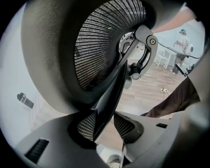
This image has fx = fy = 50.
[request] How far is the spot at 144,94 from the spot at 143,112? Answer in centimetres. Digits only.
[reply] 40.9
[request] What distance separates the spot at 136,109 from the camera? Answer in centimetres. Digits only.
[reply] 85.1
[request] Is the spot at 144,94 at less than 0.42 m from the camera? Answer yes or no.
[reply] no
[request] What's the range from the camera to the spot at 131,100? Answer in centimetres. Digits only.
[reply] 99.5
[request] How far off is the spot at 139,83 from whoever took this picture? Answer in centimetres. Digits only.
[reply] 121.6
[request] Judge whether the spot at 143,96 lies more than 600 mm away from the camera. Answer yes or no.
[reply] yes
